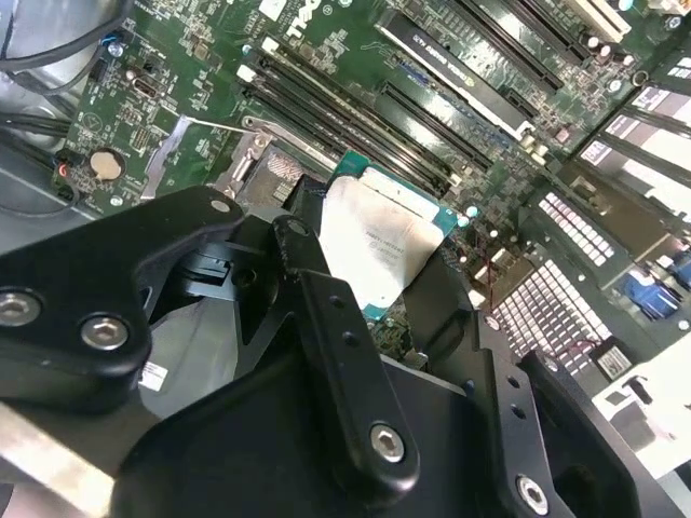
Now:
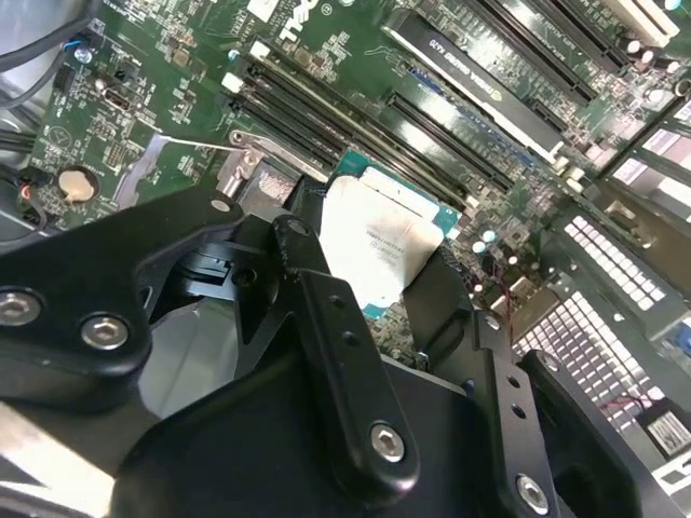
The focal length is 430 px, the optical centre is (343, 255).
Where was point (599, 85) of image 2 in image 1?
[566, 76]
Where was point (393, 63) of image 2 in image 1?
[385, 56]
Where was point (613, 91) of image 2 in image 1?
[579, 81]
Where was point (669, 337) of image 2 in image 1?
[617, 286]
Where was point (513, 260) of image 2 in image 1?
[494, 234]
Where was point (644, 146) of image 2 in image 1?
[607, 130]
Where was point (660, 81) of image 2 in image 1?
[619, 72]
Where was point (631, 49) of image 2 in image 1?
[590, 44]
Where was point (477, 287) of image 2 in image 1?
[462, 259]
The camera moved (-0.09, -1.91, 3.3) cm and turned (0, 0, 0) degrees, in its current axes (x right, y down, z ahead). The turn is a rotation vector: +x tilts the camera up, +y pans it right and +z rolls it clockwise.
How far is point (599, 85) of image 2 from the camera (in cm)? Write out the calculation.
Match in image 1: (566, 76)
Lens distortion: small
With the camera's turn undone = (566, 76) rotated by (0, 0, 0) degrees = (566, 76)
Parallax in x = 566 - 599 = -33 px
Pixels from centre = 566 - 343 = 223 px
Depth = (focal length * move right - pixels from centre * move ahead) / parallax = (430 * (-0.09) - 223 * 3.3) / (-33) = (-38.7 - 735.9) / (-33) = -774.6 / (-33) = 23.5 cm
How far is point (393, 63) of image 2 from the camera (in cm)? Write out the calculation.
Match in image 1: (385, 56)
Lens distortion: small
With the camera's turn undone = (385, 56) rotated by (0, 0, 0) degrees = (385, 56)
Parallax in x = 385 - 393 = -8 px, too small to triangulate
Estimated depth ~ 22.6 cm
